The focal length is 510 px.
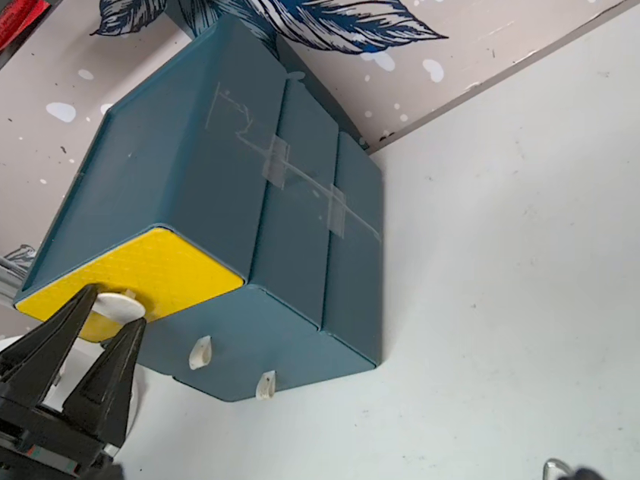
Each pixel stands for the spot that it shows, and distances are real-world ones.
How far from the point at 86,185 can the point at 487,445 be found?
1.193 ft

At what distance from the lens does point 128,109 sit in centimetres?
46.9

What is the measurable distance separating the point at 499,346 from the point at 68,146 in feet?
1.920

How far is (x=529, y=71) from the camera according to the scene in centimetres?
47.9

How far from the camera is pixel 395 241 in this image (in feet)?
1.607

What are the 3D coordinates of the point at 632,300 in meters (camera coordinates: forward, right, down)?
(0.328, 0.202, 0.035)

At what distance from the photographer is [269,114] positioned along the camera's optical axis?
1.324 feet

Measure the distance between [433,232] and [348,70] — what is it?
21.2cm

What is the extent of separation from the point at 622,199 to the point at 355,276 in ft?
0.687

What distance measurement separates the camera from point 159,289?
0.352m

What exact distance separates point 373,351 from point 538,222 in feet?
0.539

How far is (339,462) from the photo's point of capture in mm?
417

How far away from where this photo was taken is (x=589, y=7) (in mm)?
486

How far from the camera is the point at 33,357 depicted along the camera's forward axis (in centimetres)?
30.7

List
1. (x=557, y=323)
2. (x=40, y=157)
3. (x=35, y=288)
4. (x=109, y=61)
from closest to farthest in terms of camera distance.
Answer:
(x=557, y=323) → (x=35, y=288) → (x=109, y=61) → (x=40, y=157)

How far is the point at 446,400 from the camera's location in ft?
1.249

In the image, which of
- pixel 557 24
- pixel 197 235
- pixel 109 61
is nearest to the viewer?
pixel 197 235

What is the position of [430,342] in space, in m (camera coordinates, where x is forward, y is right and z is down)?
(0.413, 0.089, 0.075)

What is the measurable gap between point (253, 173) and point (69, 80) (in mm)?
367

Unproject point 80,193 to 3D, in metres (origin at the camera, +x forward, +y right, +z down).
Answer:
(0.435, -0.201, -0.039)

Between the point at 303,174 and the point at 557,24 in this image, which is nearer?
the point at 303,174

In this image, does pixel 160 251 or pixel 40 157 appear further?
pixel 40 157

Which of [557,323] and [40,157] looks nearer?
[557,323]
